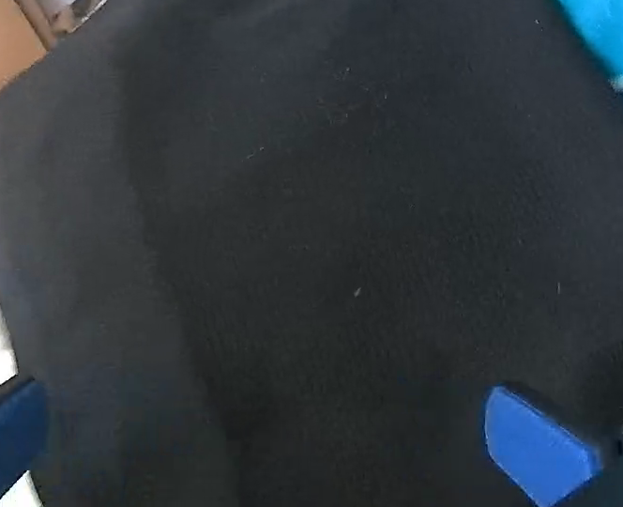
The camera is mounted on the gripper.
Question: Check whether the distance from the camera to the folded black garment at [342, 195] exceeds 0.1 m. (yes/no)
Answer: yes

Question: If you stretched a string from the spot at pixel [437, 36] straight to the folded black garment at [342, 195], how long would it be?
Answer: about 0.075 m

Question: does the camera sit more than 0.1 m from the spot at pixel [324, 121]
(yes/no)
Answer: yes

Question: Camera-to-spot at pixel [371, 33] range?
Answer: about 0.267 m

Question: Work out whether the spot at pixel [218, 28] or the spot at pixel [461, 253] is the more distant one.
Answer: the spot at pixel [218, 28]

